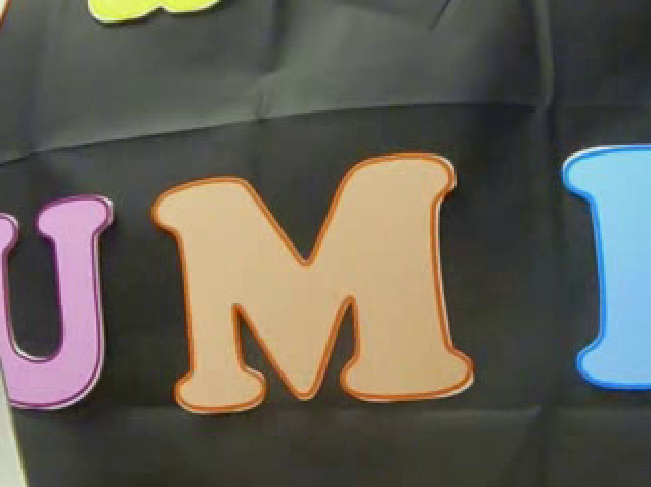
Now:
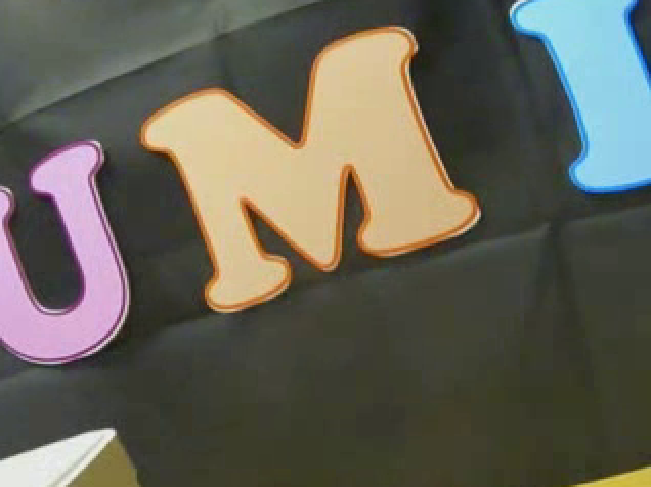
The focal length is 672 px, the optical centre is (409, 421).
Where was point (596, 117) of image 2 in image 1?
[621, 302]
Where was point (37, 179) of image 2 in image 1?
[45, 220]
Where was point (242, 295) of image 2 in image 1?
[212, 400]
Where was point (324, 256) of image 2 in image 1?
[302, 384]
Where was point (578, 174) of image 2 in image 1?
[586, 362]
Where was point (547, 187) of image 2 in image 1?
[551, 367]
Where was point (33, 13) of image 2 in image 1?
[91, 40]
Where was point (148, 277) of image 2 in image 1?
[125, 353]
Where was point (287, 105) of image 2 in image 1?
[306, 215]
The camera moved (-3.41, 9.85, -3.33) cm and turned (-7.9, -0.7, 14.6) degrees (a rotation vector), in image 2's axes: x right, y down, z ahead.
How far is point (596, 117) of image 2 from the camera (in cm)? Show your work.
Same point in image 1: (621, 302)
Lens distortion: too large to triangulate
Depth by eye ≈ 63.6 cm
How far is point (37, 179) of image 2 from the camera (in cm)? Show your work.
Same point in image 1: (45, 220)
Lens distortion: too large to triangulate
Depth by eye ≈ 72.9 cm
